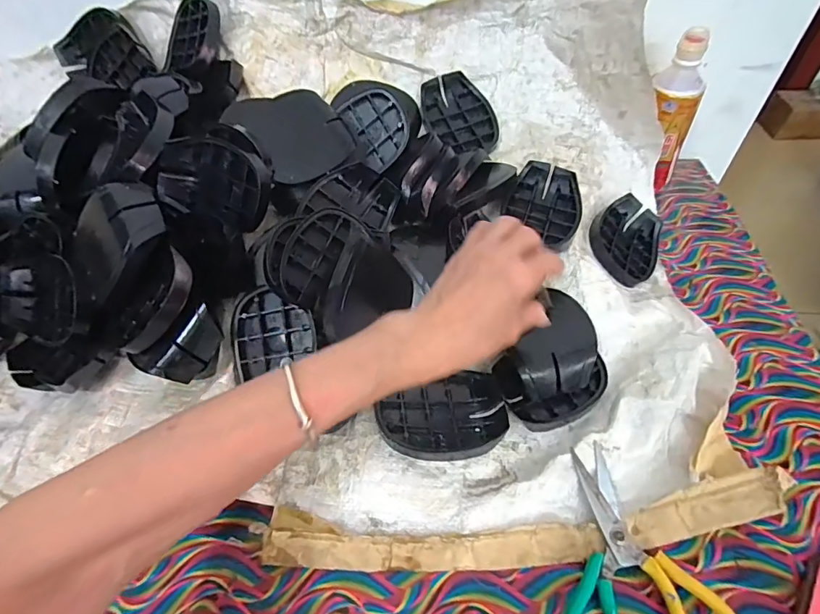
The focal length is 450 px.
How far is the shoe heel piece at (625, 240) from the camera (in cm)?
52.6
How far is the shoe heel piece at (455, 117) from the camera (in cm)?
58.8
